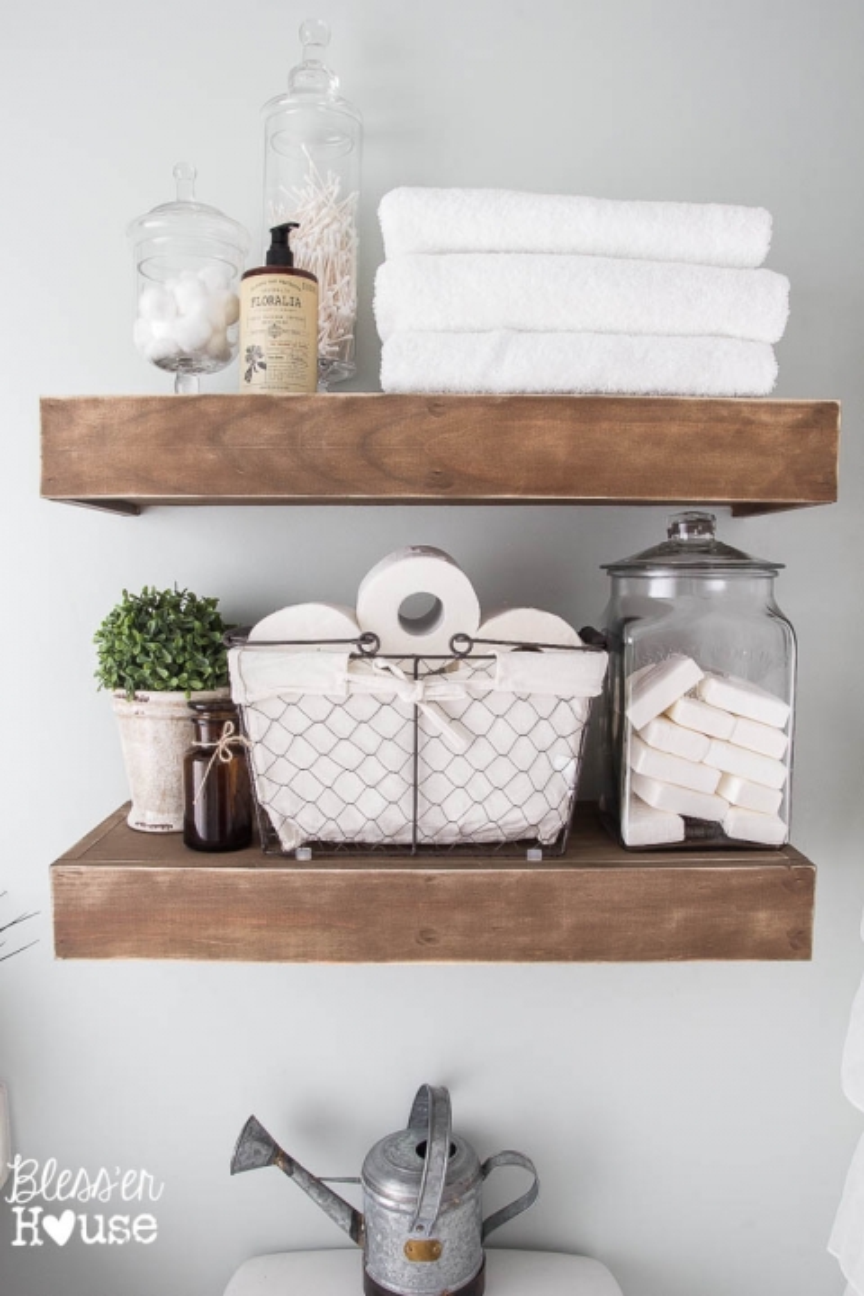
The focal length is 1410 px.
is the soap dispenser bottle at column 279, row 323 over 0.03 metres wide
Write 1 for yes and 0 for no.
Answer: 1
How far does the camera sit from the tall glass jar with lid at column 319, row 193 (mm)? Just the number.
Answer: 1285
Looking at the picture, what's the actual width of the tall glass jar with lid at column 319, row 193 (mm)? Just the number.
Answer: 87
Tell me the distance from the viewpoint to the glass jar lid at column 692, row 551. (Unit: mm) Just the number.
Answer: 1240
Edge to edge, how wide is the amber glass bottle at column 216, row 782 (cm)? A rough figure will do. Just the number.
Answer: 6
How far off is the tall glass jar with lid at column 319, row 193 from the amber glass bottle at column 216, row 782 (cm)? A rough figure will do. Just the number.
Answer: 54
